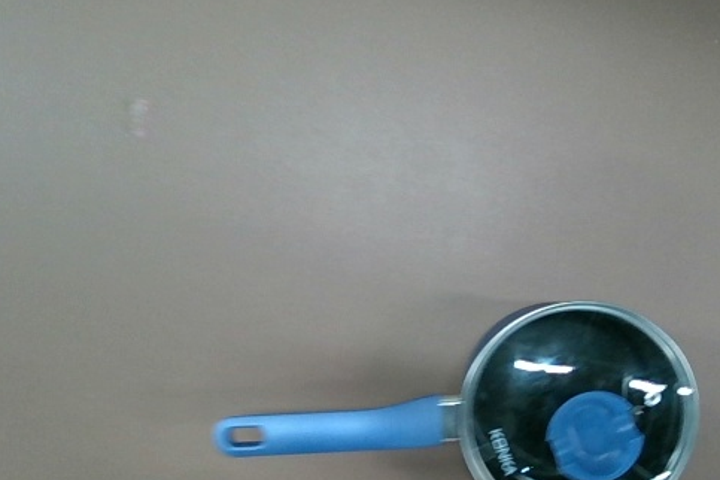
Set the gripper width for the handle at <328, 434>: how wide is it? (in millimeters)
29
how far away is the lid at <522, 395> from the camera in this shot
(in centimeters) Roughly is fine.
41
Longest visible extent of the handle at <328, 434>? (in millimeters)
176
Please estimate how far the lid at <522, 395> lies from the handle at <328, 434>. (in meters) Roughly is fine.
0.14
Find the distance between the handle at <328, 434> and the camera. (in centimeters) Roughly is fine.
41
